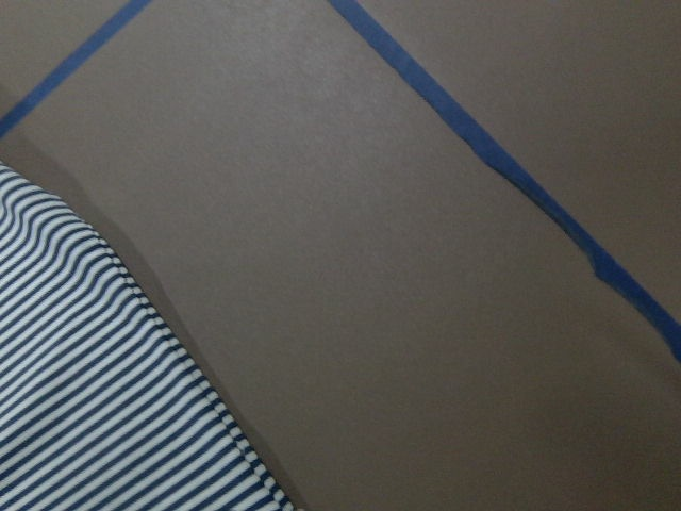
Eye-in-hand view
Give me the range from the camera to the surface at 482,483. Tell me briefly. 191 millimetres or so.
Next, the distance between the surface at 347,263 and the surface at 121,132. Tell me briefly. They're about 136 millimetres apart.
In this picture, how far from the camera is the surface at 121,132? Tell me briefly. The surface at 121,132 sits about 250 millimetres away.
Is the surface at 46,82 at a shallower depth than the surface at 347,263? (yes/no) no
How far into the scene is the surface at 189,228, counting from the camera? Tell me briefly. Somewhere near 234 millimetres.
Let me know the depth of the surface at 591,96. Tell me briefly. It's 208 millimetres away.
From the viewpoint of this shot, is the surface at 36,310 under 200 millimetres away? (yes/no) no
